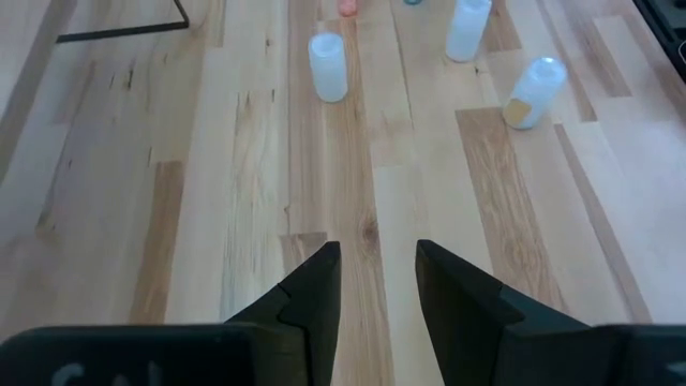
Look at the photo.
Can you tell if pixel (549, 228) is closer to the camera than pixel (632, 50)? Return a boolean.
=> true
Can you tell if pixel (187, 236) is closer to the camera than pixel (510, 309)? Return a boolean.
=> false
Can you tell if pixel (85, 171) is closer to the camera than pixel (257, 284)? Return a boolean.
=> false
